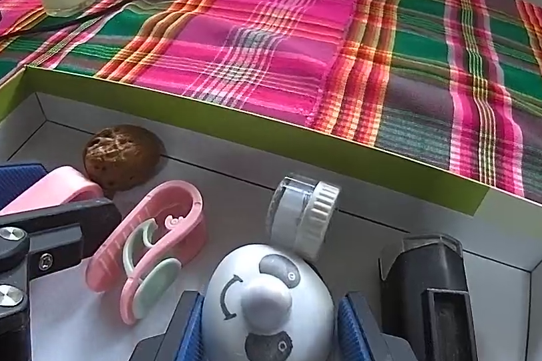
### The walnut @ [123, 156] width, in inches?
That'd be about 1.2 in.

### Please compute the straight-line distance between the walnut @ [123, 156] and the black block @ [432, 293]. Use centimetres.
Straight line: 11.2 cm.

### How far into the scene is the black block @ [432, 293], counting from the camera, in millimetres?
I'd say 106 mm.

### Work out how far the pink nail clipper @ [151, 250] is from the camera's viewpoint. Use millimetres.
The depth is 121 mm.

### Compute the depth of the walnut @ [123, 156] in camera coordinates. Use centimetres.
Its depth is about 14.2 cm.

